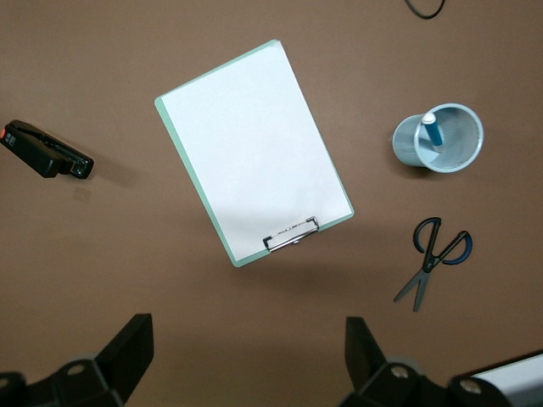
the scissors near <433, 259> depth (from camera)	541 millimeters
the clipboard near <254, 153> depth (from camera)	533 millimeters
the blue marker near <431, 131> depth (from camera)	442 millimeters
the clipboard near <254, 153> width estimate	221 millimeters
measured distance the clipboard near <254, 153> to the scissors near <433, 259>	342 millimeters
